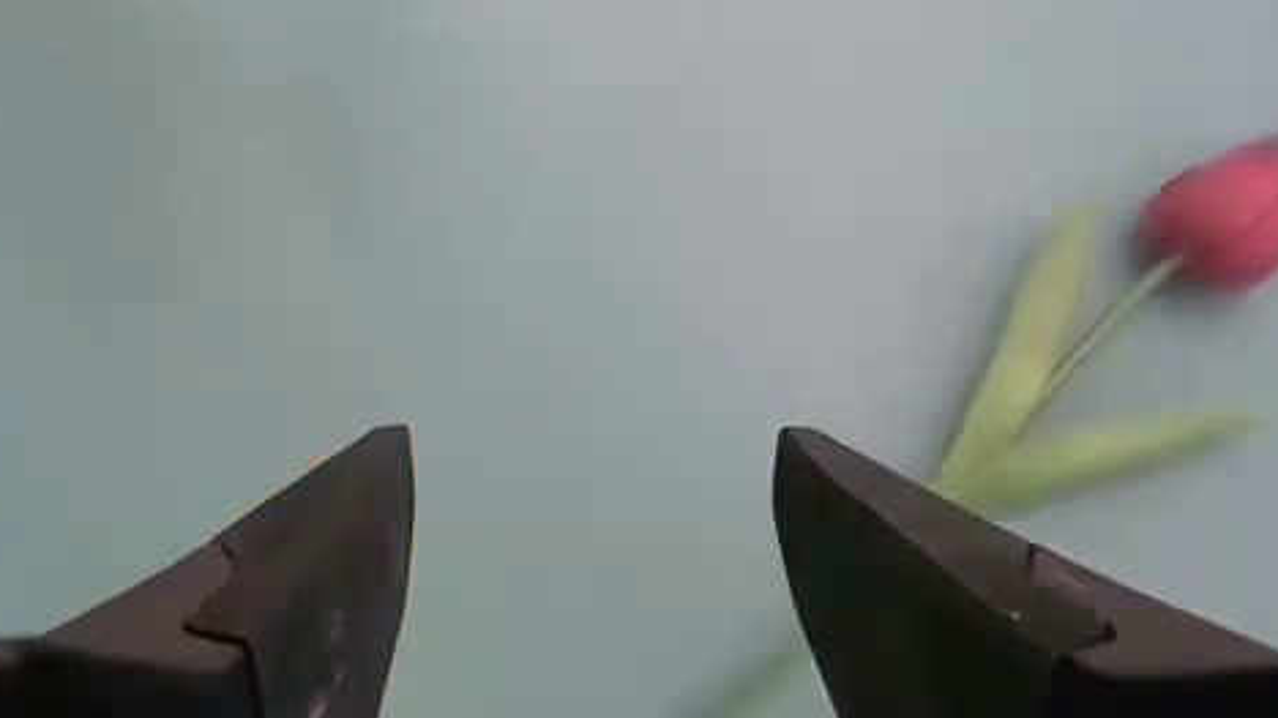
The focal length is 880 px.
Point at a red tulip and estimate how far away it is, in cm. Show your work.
Pixel: (1230, 211)
Endpoints: (1209, 162), (1268, 279)
Size in the image = sqrt((1268 - 1209)^2 + (279 - 162)^2) = 131 px
Actual size: about 3.6 cm
Depth = focal length * actual size / size in the image = 880 * 3.6 / 131 = 24.2 cm
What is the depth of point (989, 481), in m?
0.249
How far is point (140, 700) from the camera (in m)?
0.044
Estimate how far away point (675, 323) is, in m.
0.288
